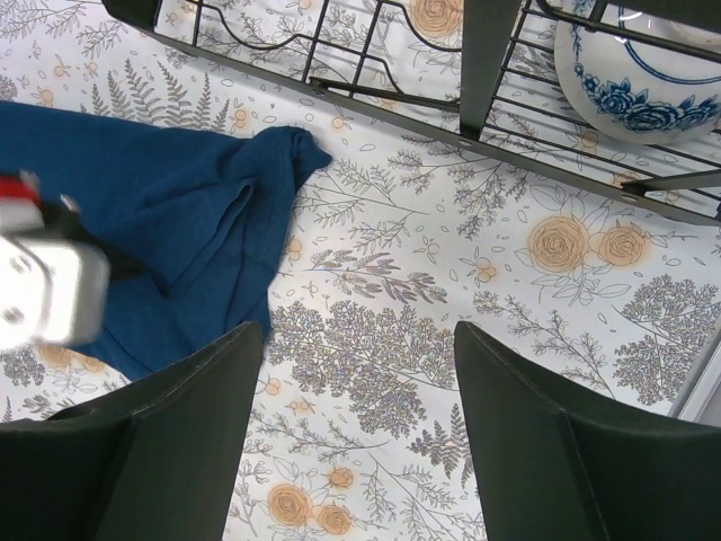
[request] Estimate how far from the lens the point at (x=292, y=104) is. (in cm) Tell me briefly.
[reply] In this image, the depth of the point at (x=292, y=104) is roughly 33.2 centimeters.
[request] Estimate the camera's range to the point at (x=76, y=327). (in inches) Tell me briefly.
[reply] The z-distance from the camera to the point at (x=76, y=327) is 7.1 inches.
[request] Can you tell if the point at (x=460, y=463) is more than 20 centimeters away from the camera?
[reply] yes
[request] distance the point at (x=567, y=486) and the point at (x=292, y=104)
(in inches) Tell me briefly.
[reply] The point at (x=567, y=486) and the point at (x=292, y=104) sit about 12.6 inches from each other.
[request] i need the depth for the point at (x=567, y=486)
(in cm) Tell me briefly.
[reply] The camera is separated from the point at (x=567, y=486) by 6.8 centimeters.
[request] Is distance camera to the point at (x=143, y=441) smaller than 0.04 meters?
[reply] no
